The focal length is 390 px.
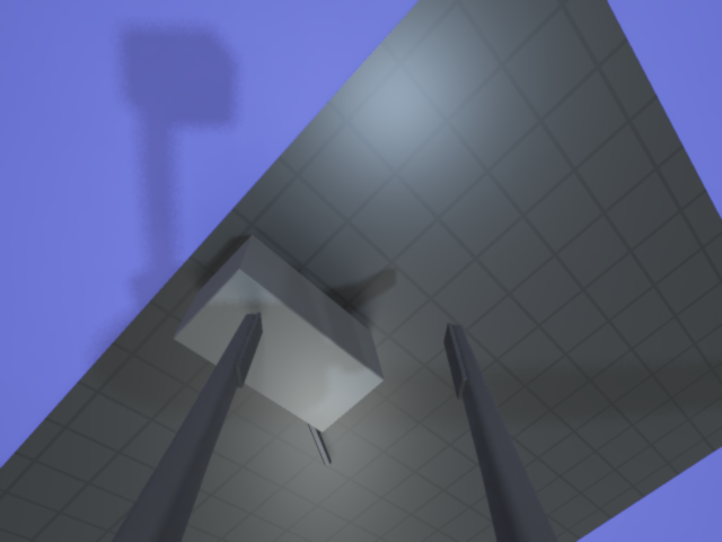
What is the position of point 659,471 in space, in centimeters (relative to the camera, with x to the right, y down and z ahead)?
(25.3, 17.0, 32.8)

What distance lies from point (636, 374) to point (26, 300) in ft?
1.249

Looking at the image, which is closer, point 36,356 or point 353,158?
point 353,158

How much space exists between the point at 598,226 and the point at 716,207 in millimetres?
75

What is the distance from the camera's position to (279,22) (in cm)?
16.3

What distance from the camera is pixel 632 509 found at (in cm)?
34.8

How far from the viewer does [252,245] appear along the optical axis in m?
0.187

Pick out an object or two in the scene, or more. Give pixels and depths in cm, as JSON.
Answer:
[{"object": "block", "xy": [296, 341], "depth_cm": 17.6}]

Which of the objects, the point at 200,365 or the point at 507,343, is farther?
the point at 507,343

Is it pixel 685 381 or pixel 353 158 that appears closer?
pixel 353 158

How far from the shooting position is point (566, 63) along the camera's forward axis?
0.605 ft

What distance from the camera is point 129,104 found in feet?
0.553

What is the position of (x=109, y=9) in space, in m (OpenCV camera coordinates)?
(-0.100, -0.104, 0.154)

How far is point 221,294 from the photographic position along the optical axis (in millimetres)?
162

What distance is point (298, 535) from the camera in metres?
0.301

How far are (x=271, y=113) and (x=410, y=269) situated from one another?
0.351ft

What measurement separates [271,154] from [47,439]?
0.723 feet

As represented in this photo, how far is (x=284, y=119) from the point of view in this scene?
7.05 inches
